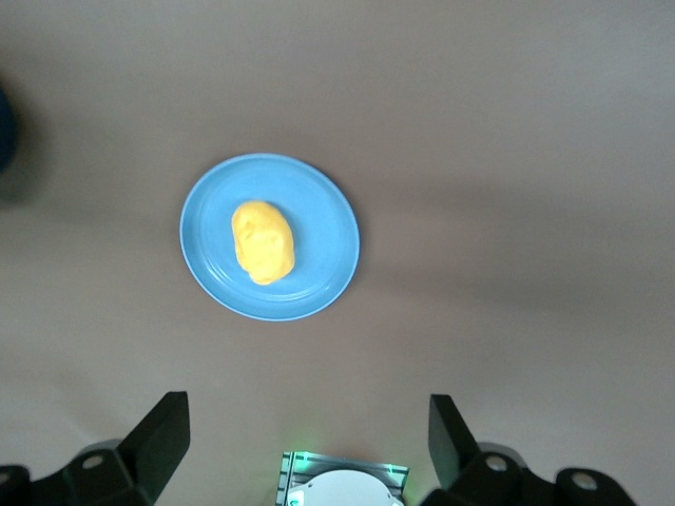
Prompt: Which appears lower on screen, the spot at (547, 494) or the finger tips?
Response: The spot at (547, 494) is lower in the shot.

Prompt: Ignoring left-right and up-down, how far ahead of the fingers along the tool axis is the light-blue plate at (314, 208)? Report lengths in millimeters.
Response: The light-blue plate at (314, 208) is 290 millimeters ahead.

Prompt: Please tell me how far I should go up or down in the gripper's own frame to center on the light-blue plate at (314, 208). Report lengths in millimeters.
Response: It's 77 millimeters up.

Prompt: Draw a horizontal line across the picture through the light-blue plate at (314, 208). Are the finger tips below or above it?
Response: In the picture, the finger tips are below the light-blue plate at (314, 208).

